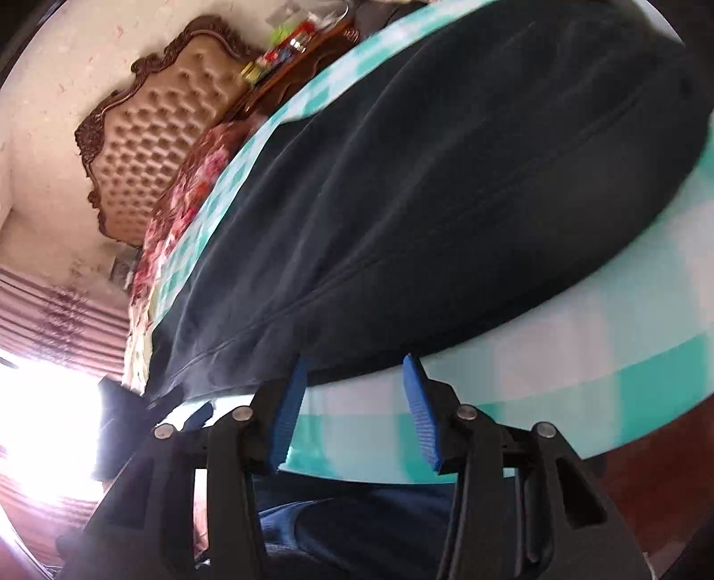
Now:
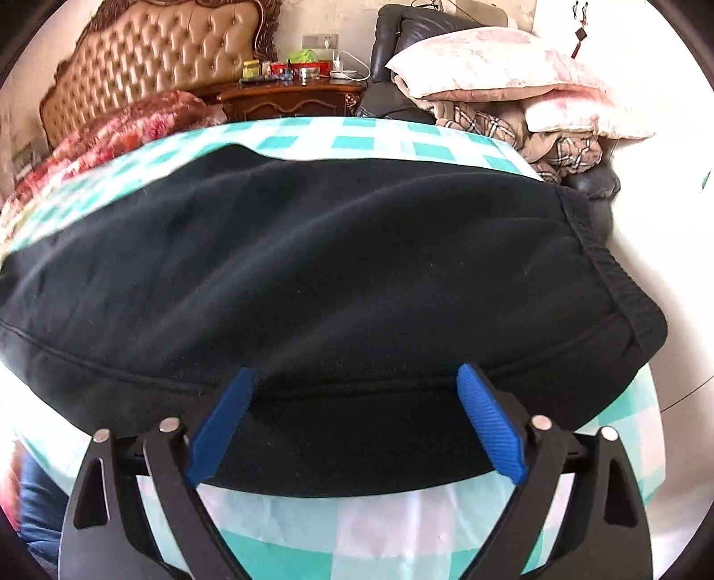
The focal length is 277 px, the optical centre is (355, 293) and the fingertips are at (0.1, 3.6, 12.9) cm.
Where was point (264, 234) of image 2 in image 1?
[337, 156]
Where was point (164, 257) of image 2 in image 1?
[280, 222]
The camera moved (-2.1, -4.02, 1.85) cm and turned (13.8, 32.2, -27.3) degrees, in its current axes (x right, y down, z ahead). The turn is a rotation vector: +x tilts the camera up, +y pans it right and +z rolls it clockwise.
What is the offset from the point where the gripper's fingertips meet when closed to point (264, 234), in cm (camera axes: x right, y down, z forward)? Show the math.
Match in image 1: (337, 156)
Lens distortion: too large to triangulate
Depth ≈ 17.9 cm
Right of the camera ≈ -6.2 cm
Down from the camera ≈ -4.1 cm
From the fingertips = (right, down, depth) − fingertips = (-6.2, -4.1, 17.9) − (0.1, 3.6, 12.9) = (-6.3, -7.7, 5.0) cm
Between the fingers? no
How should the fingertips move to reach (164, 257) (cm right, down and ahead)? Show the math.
Match in image 1: (280, 222)
Lens distortion: noticeable, but triangulation still works here
With the camera's turn undone = (280, 222) rotated by (-13.8, -32.2, 27.3) degrees = (120, 200)
Parallax in y = 200 − 257 = -57 px
Pixels from centre = 200 − 293 = -93 px
Depth = (focal length × move down − pixels from centre × move ahead) / parallax = (277 × (-4.02) − (-93) × 1.85) / (-57) = (-1113.54 − (-172.05)) / (-57) = -941.49 / (-57) = 16.5 cm
Right of the camera ≈ -13.9 cm
Down from the camera ≈ -2.6 cm
From the fingertips = (right, down, depth) − fingertips = (-13.9, -2.6, 16.5) − (0.1, 3.6, 12.9) = (-14.0, -6.2, 3.6) cm
Between the fingers? no
